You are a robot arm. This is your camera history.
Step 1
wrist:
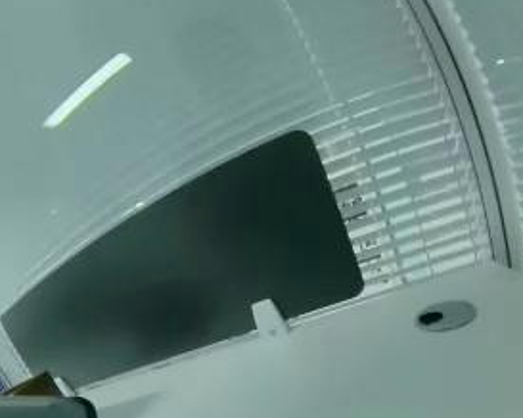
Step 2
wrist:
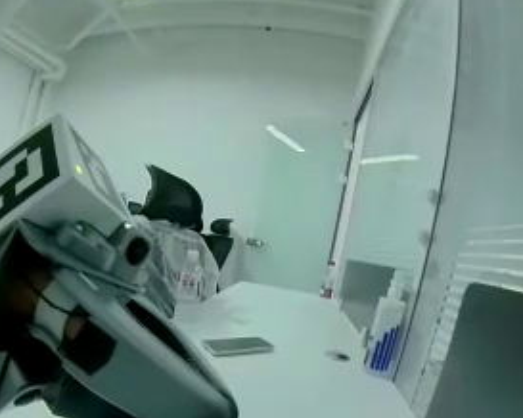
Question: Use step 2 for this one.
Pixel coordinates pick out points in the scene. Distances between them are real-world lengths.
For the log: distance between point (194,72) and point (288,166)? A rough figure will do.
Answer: Somewhere around 138 cm.

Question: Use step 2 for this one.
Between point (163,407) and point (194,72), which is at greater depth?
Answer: Point (194,72) is the more distant one.

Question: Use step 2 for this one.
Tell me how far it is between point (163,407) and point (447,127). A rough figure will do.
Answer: Somewhere around 69 cm.

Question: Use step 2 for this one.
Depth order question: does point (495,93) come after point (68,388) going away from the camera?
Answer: yes

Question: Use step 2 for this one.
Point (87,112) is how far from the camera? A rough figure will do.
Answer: 318 cm.

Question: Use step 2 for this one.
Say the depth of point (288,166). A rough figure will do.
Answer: Depth: 254 cm.

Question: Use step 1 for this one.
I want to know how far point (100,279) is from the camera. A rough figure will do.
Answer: Roughly 45 cm from the viewpoint.

